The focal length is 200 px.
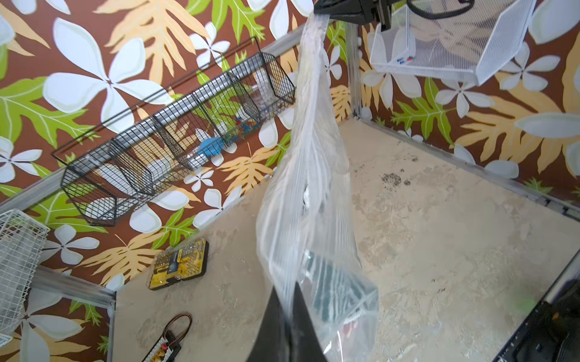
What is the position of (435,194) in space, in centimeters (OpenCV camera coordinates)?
(42.4, 4.4, 58.4)

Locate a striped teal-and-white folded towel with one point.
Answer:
(334,287)

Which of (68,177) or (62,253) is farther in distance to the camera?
(62,253)

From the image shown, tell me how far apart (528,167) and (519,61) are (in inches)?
10.54

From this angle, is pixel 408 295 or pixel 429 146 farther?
pixel 429 146

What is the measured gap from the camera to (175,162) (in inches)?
24.92

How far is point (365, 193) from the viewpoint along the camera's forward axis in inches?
25.79

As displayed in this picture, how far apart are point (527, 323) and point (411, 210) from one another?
278mm

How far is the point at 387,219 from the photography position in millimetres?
578

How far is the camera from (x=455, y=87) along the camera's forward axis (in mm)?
575

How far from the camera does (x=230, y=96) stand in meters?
0.614

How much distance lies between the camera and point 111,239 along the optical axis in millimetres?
644

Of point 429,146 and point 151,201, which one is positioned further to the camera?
point 429,146

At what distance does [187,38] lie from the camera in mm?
503

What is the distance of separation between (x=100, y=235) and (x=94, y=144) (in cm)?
28.4

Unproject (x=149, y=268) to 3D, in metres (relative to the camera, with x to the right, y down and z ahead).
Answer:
(-0.497, 0.305, 0.725)

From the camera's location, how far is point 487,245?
0.472 meters

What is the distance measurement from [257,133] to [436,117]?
60.9 cm
